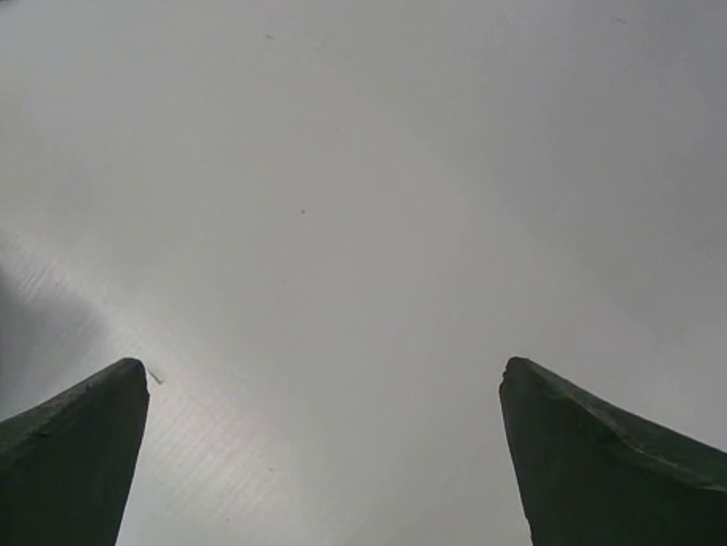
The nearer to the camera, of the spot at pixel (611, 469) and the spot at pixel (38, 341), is the spot at pixel (611, 469).
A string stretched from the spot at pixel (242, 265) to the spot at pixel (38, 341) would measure twelve centimetres.
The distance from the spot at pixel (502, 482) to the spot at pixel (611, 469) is twenty-two centimetres.
